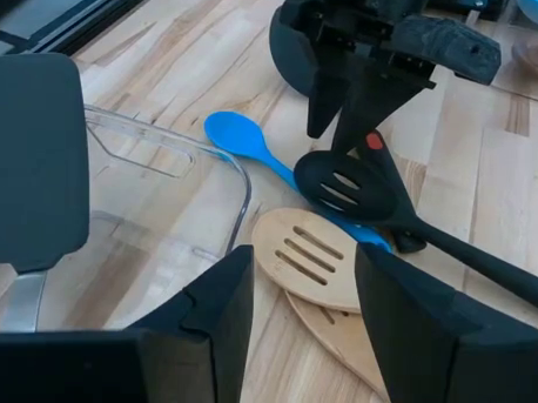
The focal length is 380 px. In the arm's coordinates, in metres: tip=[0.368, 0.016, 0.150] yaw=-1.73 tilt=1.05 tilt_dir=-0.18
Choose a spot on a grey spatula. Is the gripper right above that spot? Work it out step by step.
Grey spatula: pixel (8, 96)
Going straight down, the gripper lands at: (284, 394)
Error right in the image ~ -0.159 m
Error up in the image ~ 0.125 m
Image right, in the arm's axes = (cos(yaw), sin(yaw)) = (cos(-1.73), sin(-1.73)) = (-0.159, -0.987)
Image up, in the arm's axes = (-sin(yaw), cos(yaw)) = (0.987, -0.159)
Move = error right * image right + error up * image up = -0.159 * (-0.159, -0.987) + 0.125 * (0.987, -0.159) = (0.149, 0.137) m
Goal = tip + move = (0.368, 0.016) + (0.149, 0.137) = (0.517, 0.153) m
Distance to move = sqrt(0.149**2 + 0.137**2) = 0.202 m
Lined up (within 0.02 m)? 0.202 >= 0.02, so no
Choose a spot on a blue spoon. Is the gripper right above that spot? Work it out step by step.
Blue spoon: pixel (233, 132)
Going straight down, the gripper lands at: (284, 394)
Error right in the image ~ -0.043 m
Error up in the image ~ 0.210 m
Image right, in the arm's axes = (cos(yaw), sin(yaw)) = (cos(-1.73), sin(-1.73)) = (-0.159, -0.987)
Image up, in the arm's axes = (-sin(yaw), cos(yaw)) = (0.987, -0.159)
Move = error right * image right + error up * image up = -0.043 * (-0.159, -0.987) + 0.210 * (0.987, -0.159) = (0.214, 0.009) m
Goal = tip + move = (0.368, 0.016) + (0.214, 0.009) = (0.582, 0.025) m
Distance to move = sqrt(0.214**2 + 0.009**2) = 0.214 m
Lined up (within 0.02 m)? 0.214 >= 0.02, so no
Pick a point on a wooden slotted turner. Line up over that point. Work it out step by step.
Wooden slotted turner: pixel (303, 246)
Going straight down, the gripper lands at: (284, 394)
Error right in the image ~ 0.015 m
Error up in the image ~ 0.094 m
Image right, in the arm's axes = (cos(yaw), sin(yaw)) = (cos(-1.73), sin(-1.73)) = (-0.159, -0.987)
Image up, in the arm's axes = (-sin(yaw), cos(yaw)) = (0.987, -0.159)
Move = error right * image right + error up * image up = 0.015 * (-0.159, -0.987) + 0.094 * (0.987, -0.159) = (0.090, -0.030) m
Goal = tip + move = (0.368, 0.016) + (0.090, -0.030) = (0.458, -0.014) m
Distance to move = sqrt(0.090**2 + (-0.030)**2) = 0.095 m
Already lined up (within 0.02 m)? 0.095 >= 0.02, so no
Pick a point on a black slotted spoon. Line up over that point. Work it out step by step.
Black slotted spoon: pixel (343, 186)
Going straight down, the gripper lands at: (284, 394)
Error right in the image ~ 0.047 m
Error up in the image ~ 0.137 m
Image right, in the arm's axes = (cos(yaw), sin(yaw)) = (cos(-1.73), sin(-1.73)) = (-0.159, -0.987)
Image up, in the arm's axes = (-sin(yaw), cos(yaw)) = (0.987, -0.159)
Move = error right * image right + error up * image up = 0.047 * (-0.159, -0.987) + 0.137 * (0.987, -0.159) = (0.128, -0.068) m
Goal = tip + move = (0.368, 0.016) + (0.128, -0.068) = (0.496, -0.052) m
Distance to move = sqrt(0.128**2 + (-0.068)**2) = 0.145 m
Already lined up (within 0.02 m)? 0.145 >= 0.02, so no
